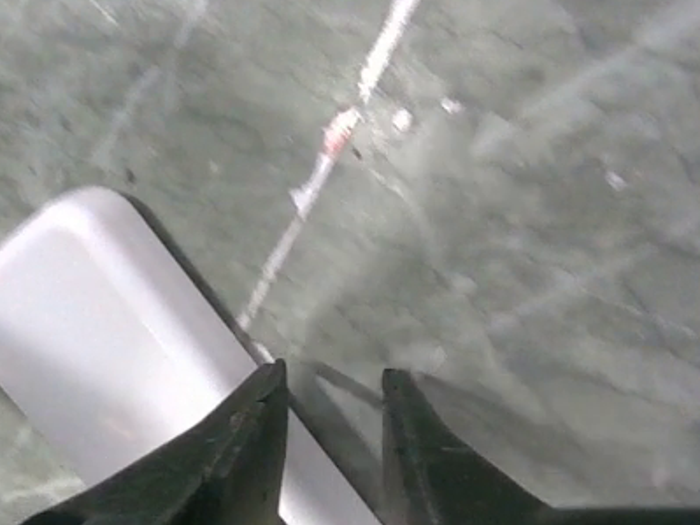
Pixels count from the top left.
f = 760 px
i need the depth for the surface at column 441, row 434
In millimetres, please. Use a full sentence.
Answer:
The distance between the camera and the surface at column 441, row 434 comes out to 105 mm.
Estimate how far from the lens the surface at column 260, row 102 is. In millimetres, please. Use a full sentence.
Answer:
The surface at column 260, row 102 has a depth from the camera of 139 mm.
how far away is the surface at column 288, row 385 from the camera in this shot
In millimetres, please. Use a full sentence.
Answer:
Along the camera's viewing axis, the surface at column 288, row 385 is 163 mm out.
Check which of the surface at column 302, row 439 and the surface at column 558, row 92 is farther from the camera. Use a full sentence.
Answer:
Between the surface at column 302, row 439 and the surface at column 558, row 92, the object deeper in the scene is the surface at column 302, row 439.
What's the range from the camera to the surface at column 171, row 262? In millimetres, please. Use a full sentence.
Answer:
The range from the camera to the surface at column 171, row 262 is 152 mm.
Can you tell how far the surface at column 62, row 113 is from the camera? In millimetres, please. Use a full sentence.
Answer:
The surface at column 62, row 113 sits 155 mm from the camera.
